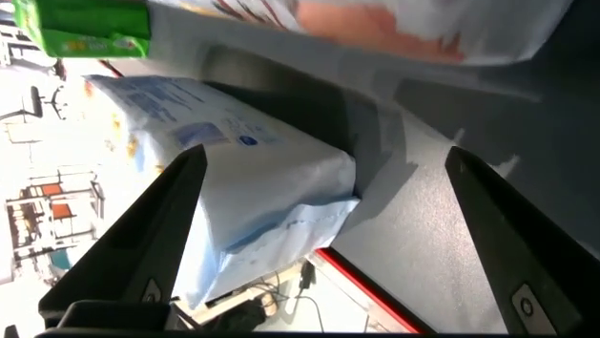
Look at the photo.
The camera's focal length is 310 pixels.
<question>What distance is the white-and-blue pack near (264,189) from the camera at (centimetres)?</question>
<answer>Around 14.3 centimetres.</answer>
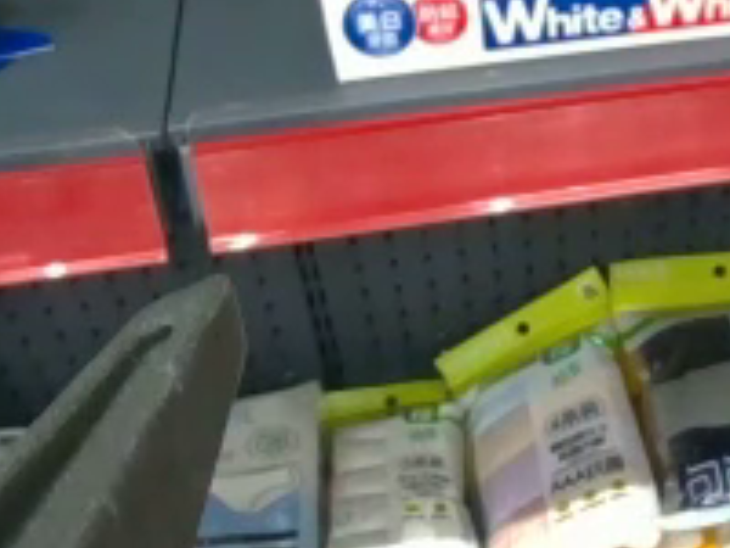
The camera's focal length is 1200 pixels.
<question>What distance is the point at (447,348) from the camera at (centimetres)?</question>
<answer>Around 88.7 centimetres.</answer>
